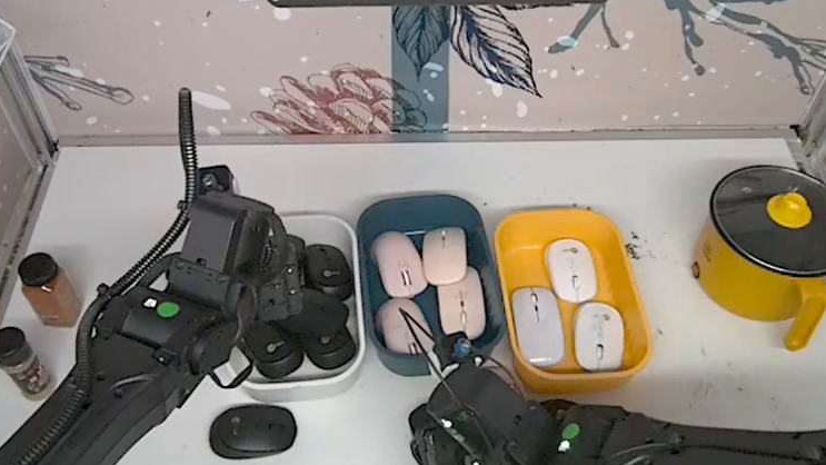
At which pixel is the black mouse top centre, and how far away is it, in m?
(328, 344), 0.972 m
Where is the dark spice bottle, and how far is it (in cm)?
(5, 345), 89.3 cm
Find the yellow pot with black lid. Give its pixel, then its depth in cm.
(769, 243), 96.0 cm
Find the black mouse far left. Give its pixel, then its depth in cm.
(237, 431), 90.4 cm
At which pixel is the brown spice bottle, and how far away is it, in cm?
(56, 296), 97.8 cm
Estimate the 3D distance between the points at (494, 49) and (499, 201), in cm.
22.3
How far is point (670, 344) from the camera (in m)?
1.000
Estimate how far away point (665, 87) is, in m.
1.227
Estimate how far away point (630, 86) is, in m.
1.217
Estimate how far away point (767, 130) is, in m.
1.274
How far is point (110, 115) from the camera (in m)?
1.241
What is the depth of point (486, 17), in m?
1.133
